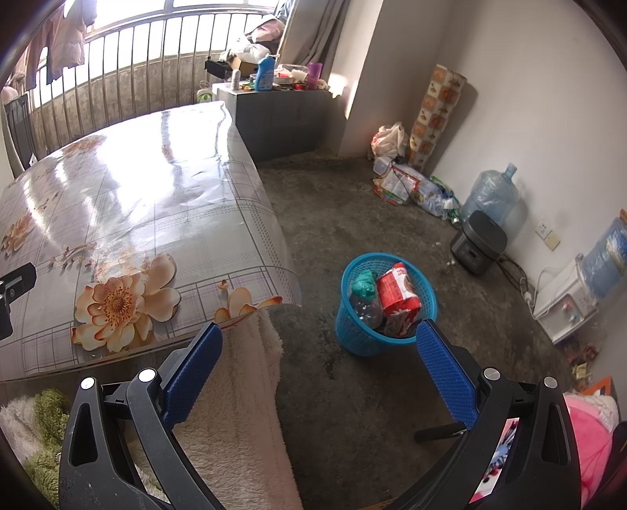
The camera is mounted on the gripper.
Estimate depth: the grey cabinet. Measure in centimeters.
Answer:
100.3
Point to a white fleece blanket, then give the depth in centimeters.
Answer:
243,412, 19.2 cm
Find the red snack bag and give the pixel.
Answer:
398,292
